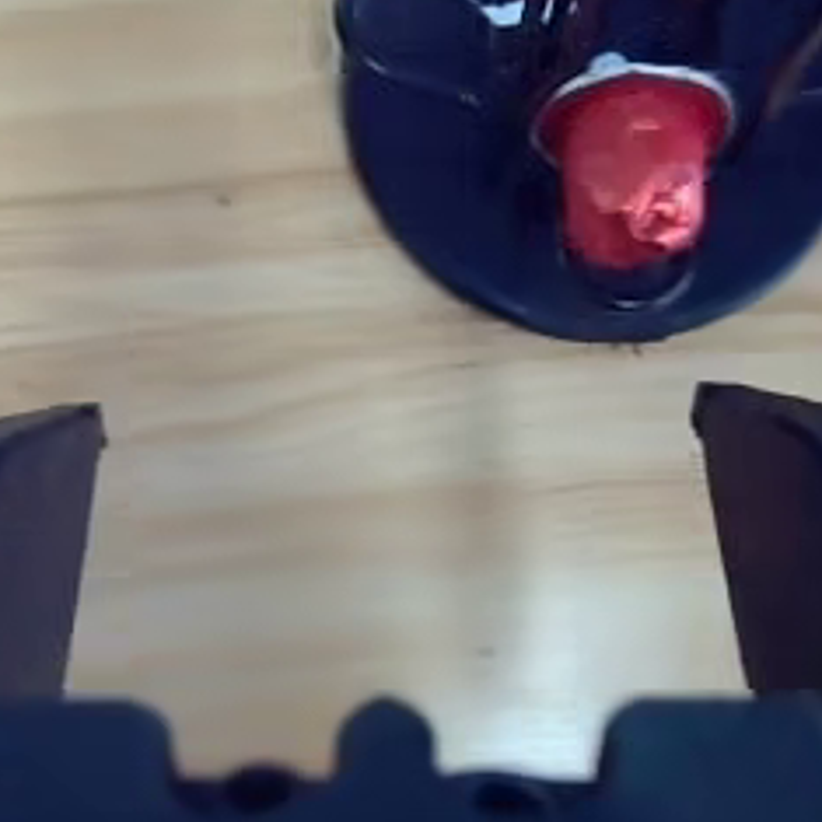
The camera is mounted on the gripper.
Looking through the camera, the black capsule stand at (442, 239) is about 8.5 inches away.
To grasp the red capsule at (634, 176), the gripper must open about 1.2 inches.
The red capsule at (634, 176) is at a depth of 7.1 inches.
